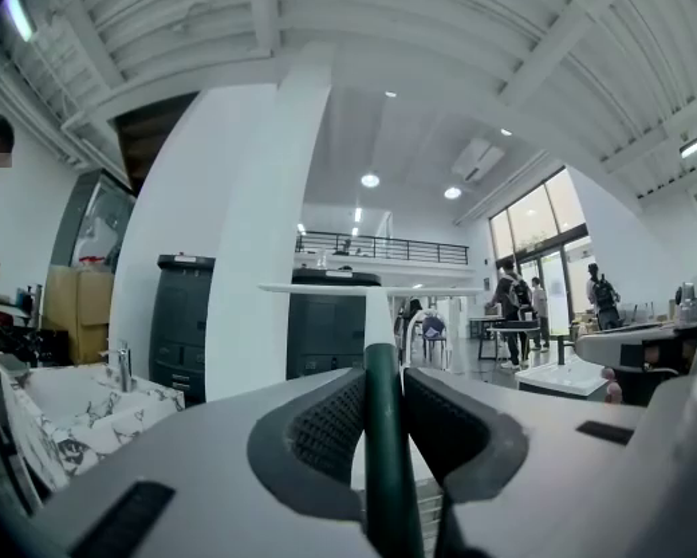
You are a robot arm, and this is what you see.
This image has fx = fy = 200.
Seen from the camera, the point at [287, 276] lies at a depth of 31.1 inches.
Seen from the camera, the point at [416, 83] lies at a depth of 39.6 inches.
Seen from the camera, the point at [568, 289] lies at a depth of 122.9 inches.
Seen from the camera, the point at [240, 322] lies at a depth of 23.5 inches.
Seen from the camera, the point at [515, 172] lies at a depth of 148.8 inches.
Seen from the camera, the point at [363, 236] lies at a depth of 252.8 inches.
